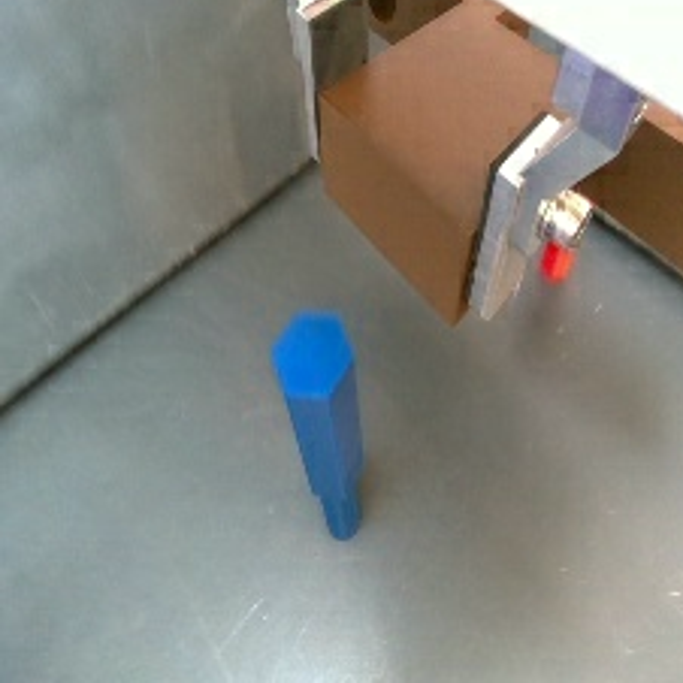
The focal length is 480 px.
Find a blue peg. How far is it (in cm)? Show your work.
Location: (324, 430)
Edge pixels: (297, 434), (358, 415)
Size in pixels = sqrt((358 - 297)^2 + (434 - 415)^2) = 64 px
Real size ≈ 1.8 cm
Depth = focal length * real size / size in pixels = 480 * 1.8 / 64 = 13.5 cm
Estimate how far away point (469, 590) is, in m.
0.192
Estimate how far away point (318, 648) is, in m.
0.184
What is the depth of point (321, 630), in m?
0.187
